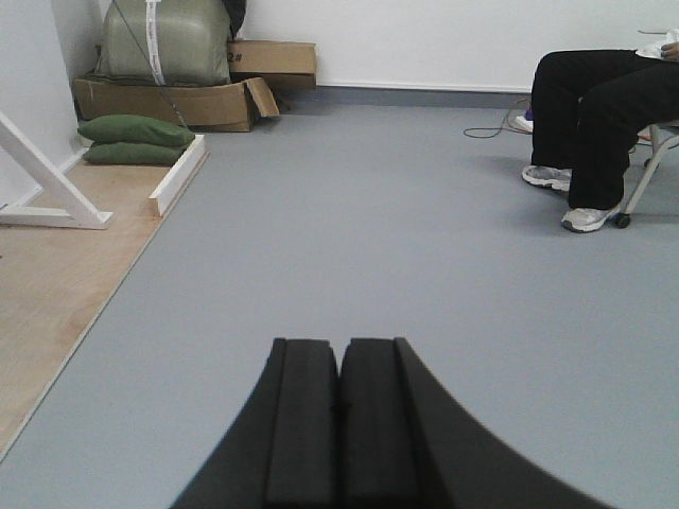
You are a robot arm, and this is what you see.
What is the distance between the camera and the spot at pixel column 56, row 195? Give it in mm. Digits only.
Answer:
1822
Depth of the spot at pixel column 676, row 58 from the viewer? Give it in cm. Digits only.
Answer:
179.3
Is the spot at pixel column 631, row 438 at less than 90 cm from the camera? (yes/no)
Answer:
No.
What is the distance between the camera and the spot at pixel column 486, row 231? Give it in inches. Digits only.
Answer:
77.5
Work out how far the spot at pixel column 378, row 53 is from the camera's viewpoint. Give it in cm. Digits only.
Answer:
310.2
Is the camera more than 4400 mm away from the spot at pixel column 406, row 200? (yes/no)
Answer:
No.
